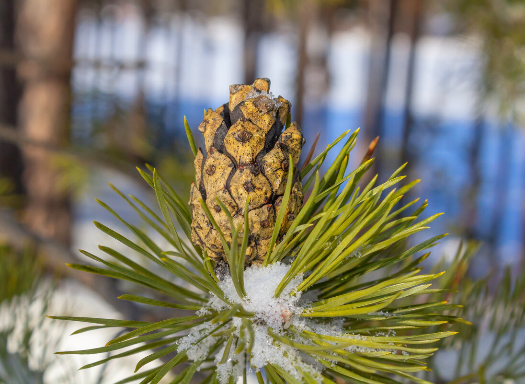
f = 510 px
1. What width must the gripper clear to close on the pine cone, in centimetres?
2.4cm.
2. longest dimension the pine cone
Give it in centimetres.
4.4cm.
